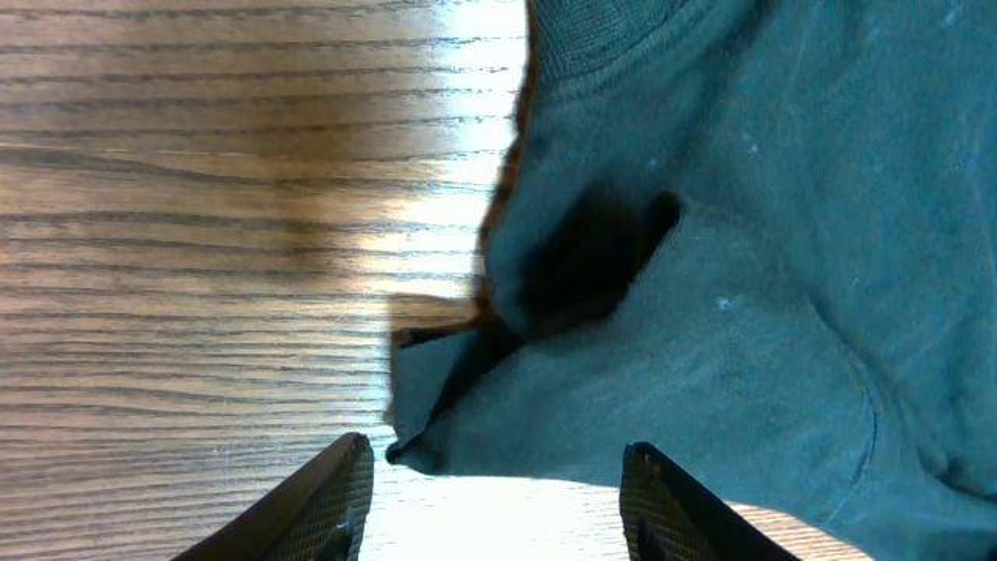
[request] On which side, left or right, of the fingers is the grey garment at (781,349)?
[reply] right
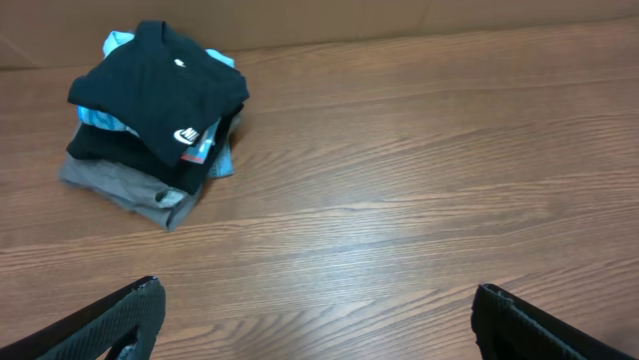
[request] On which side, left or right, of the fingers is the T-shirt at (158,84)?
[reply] left
